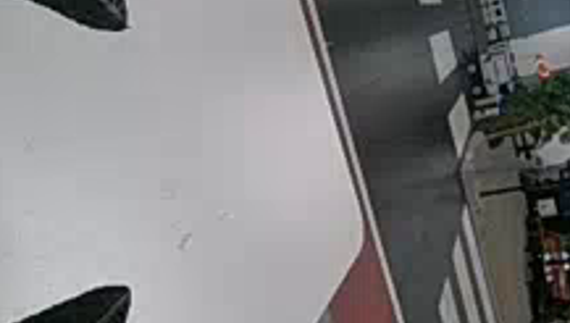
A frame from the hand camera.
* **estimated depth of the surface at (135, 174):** 0.34 metres.
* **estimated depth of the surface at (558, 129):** 8.39 metres.
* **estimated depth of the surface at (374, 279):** 3.21 metres.
